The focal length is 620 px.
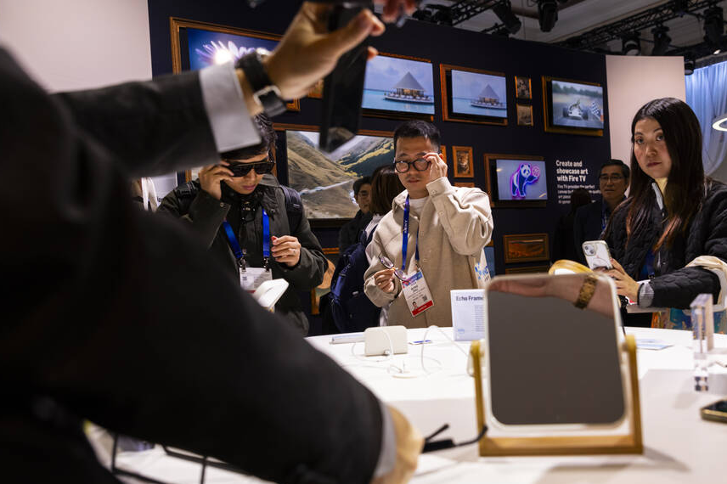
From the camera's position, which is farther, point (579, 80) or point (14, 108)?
point (579, 80)

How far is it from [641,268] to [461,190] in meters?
0.95

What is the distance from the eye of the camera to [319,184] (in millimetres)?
5716

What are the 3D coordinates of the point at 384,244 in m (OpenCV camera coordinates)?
(0.11, 0.02, 3.12)

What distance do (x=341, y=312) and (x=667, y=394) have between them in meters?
2.57

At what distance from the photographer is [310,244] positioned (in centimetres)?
326

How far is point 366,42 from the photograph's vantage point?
107cm

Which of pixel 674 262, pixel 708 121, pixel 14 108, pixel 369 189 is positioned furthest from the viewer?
pixel 708 121

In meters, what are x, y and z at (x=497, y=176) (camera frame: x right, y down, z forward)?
(1.48, -0.72, 6.77)

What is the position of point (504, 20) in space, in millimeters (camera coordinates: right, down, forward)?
(1991, -3111, 8777)

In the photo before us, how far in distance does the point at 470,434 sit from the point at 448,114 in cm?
572

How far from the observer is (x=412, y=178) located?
3055 millimetres

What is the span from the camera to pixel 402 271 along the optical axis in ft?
9.92

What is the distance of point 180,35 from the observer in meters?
5.00

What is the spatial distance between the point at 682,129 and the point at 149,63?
3.77 meters

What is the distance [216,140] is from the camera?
985mm

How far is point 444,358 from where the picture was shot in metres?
1.81

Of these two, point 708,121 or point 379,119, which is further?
point 708,121

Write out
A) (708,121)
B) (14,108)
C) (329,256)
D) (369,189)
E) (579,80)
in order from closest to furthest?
(14,108) → (369,189) → (329,256) → (579,80) → (708,121)

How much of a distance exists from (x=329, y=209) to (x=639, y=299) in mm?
3902

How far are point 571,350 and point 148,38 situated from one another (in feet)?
14.8

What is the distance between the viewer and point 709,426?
97 cm

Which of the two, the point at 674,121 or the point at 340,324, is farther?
the point at 340,324
